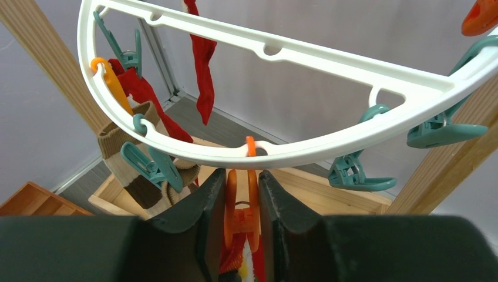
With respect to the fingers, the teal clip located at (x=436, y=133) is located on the right.
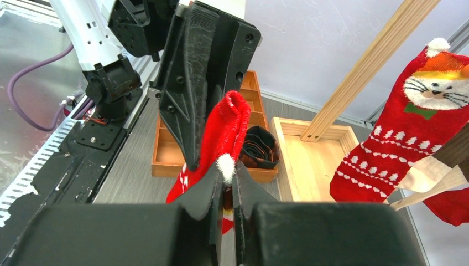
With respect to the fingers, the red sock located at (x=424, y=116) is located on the right.
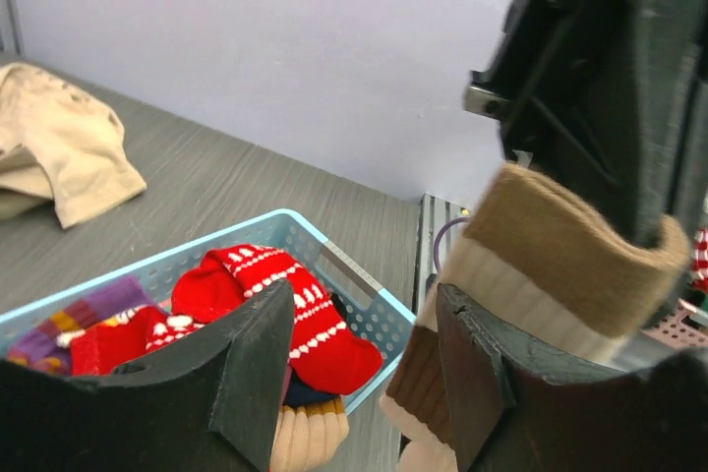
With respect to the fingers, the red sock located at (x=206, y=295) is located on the left.
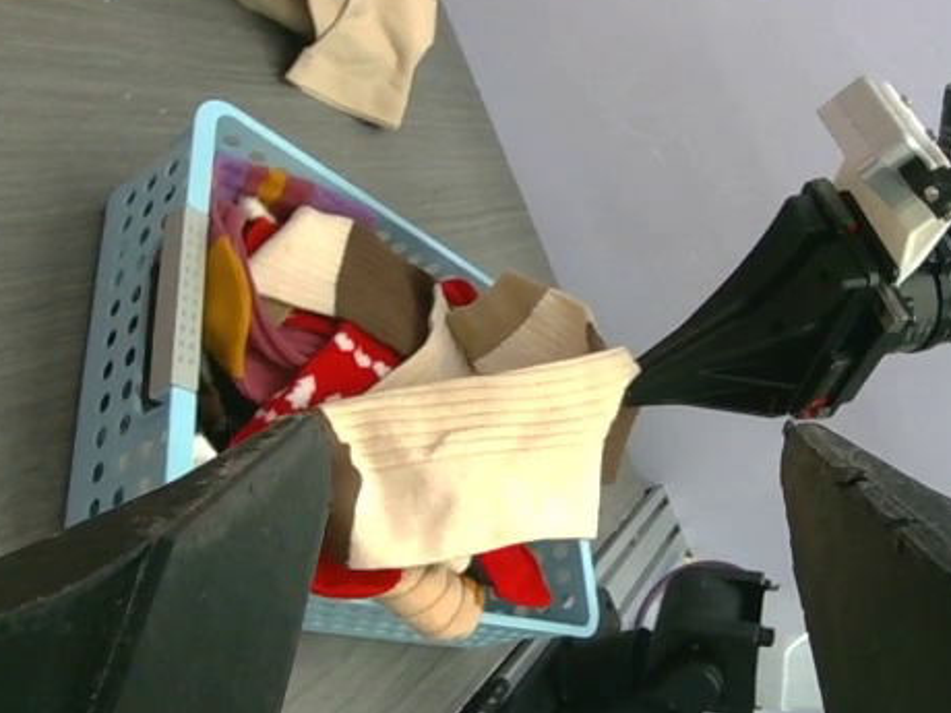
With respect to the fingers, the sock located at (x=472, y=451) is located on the left.
